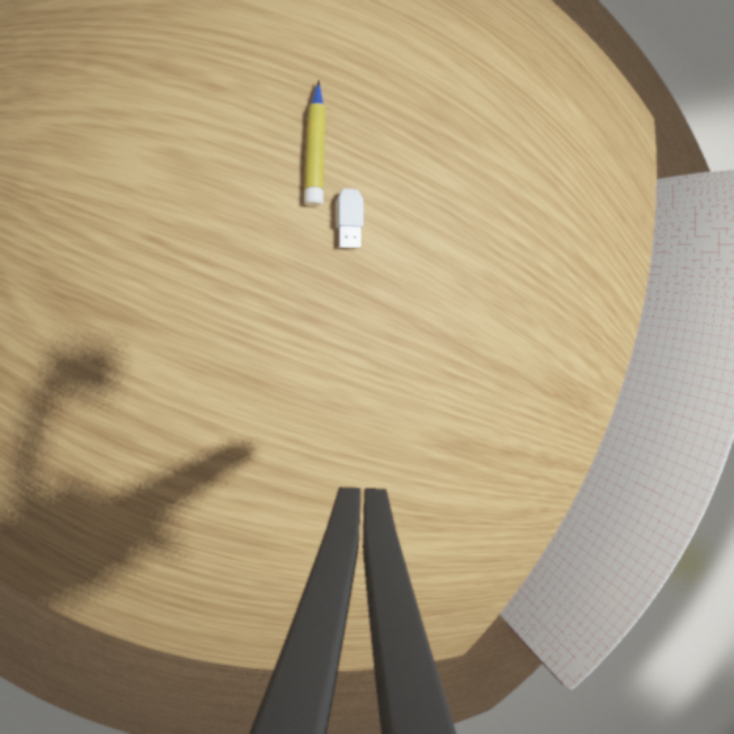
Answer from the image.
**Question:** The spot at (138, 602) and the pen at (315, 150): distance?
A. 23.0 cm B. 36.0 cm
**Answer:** B

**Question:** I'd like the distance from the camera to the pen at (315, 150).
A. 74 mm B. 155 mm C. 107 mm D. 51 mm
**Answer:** B

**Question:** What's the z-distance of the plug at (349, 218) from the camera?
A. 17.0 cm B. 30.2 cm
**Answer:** A

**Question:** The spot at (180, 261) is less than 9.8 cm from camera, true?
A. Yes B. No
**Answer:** B

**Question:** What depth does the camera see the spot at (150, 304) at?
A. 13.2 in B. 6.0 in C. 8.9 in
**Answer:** B

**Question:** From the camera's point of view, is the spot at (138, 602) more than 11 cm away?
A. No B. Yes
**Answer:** B

